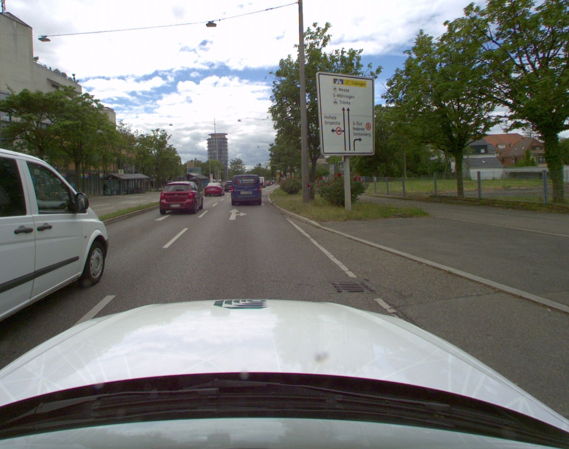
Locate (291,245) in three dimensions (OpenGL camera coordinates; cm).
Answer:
(9, -45, -762)

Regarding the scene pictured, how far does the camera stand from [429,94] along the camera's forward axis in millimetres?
12788

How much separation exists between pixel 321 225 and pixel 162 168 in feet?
227

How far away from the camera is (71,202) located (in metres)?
3.63

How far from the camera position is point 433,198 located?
16.1 meters

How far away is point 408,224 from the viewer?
956 cm

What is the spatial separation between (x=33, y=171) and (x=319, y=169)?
248 feet

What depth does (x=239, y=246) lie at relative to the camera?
7.40 m

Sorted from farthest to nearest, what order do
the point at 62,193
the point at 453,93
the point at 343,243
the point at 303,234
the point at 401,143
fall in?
the point at 401,143
the point at 453,93
the point at 303,234
the point at 343,243
the point at 62,193

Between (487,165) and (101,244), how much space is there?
294 feet

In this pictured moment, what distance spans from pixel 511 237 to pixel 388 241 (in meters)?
2.38

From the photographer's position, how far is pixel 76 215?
3.94m

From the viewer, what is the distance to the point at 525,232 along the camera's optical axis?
312 inches

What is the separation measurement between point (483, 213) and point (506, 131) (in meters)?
3.39

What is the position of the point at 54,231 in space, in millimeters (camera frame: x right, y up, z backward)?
(-2645, -103, -3373)

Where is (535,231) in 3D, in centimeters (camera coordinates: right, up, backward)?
(539, -8, -807)

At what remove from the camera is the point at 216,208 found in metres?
17.4

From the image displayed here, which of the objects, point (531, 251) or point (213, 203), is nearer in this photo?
point (531, 251)

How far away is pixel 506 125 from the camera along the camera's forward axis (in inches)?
486

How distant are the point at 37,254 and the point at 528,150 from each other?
97.0 meters

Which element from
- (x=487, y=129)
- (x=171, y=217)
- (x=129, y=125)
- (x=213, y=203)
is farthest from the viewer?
(x=129, y=125)

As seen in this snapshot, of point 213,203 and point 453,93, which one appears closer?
point 453,93

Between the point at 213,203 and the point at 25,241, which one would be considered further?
the point at 213,203
